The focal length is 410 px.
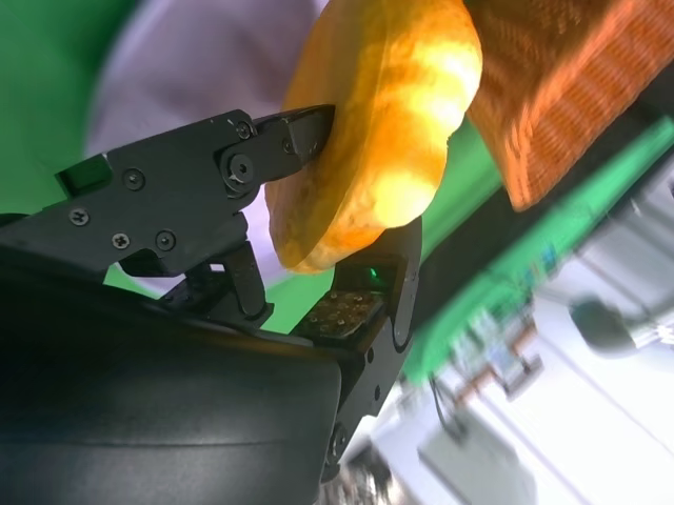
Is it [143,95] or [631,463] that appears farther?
[631,463]

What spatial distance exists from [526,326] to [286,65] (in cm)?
92.8

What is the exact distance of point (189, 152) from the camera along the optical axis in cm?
7.3

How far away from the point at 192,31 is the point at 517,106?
15.6 centimetres

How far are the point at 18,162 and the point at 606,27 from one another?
24.4cm

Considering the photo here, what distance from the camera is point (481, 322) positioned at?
0.848m

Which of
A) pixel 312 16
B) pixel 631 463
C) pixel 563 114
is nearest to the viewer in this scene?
pixel 312 16

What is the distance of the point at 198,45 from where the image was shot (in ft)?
0.493

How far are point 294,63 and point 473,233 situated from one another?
0.679 m

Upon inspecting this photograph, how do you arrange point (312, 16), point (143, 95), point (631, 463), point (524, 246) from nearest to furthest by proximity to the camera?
point (143, 95) < point (312, 16) < point (524, 246) < point (631, 463)

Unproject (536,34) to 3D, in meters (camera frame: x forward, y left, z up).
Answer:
(0.209, -0.101, 0.112)

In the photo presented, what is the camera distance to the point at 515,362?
823 mm

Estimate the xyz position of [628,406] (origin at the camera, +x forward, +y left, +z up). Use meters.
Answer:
(1.670, -1.182, -0.643)

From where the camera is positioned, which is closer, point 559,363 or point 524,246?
point 524,246

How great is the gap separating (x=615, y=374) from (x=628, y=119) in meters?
1.406

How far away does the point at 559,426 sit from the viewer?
1726 millimetres

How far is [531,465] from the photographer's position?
1.725 meters

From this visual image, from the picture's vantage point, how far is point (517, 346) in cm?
88.5

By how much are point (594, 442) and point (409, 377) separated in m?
1.349

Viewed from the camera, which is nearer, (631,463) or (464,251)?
(464,251)

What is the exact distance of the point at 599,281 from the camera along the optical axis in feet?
5.601

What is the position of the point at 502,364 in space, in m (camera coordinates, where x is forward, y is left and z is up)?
(0.822, -0.325, -0.229)

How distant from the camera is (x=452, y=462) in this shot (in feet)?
3.627
